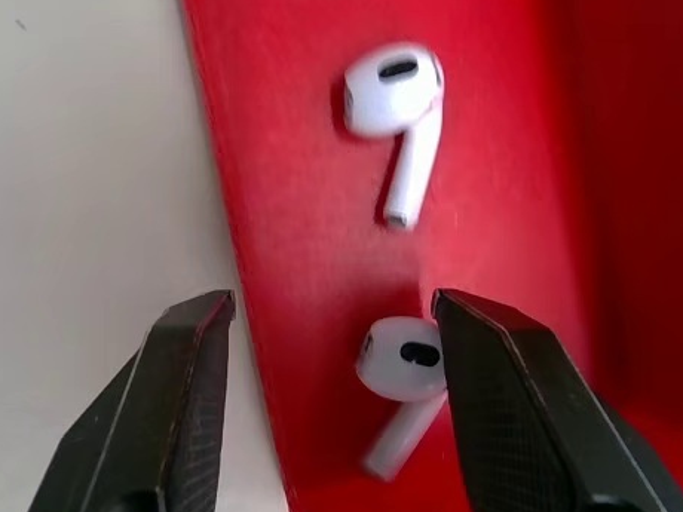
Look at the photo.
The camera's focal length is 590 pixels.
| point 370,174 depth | 12.3 cm |
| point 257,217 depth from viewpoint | 12.0 cm |
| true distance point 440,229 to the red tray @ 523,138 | 2.8 cm |
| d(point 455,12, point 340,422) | 9.0 cm |
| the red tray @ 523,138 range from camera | 13.1 cm |
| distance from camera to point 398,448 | 12.2 cm |
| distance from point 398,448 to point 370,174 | 5.7 cm |
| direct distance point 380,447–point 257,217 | 5.4 cm |
